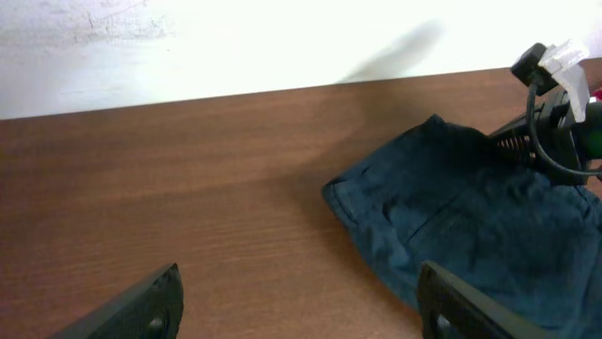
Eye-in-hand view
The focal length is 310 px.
gripper tip distance to the navy garment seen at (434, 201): 13.1 inches
